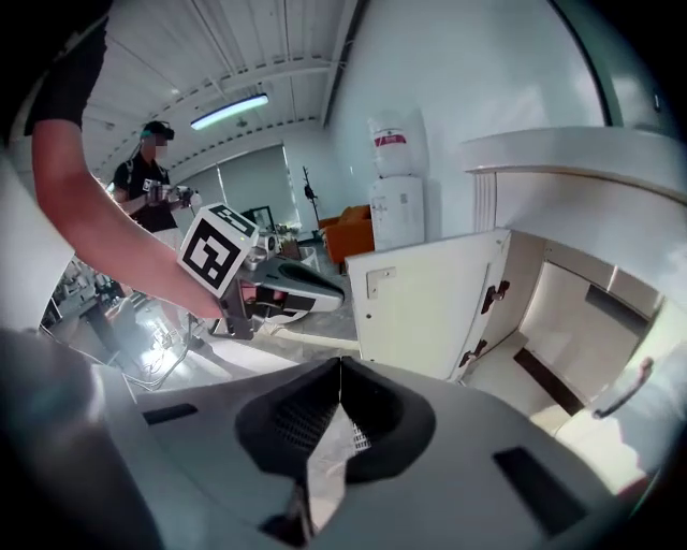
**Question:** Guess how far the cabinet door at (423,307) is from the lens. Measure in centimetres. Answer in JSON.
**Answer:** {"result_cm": 20.9}

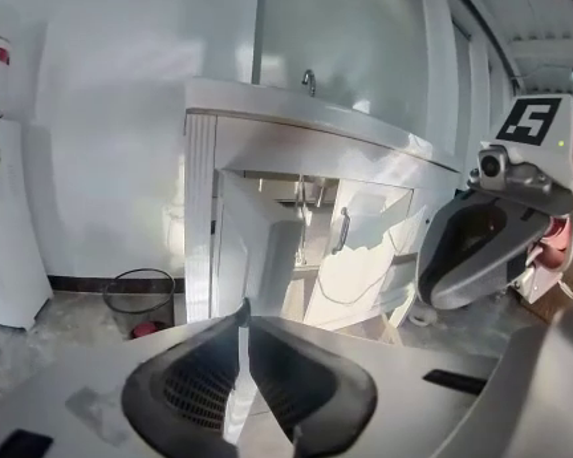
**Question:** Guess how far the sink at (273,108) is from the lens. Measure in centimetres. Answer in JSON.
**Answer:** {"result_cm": 29.9}

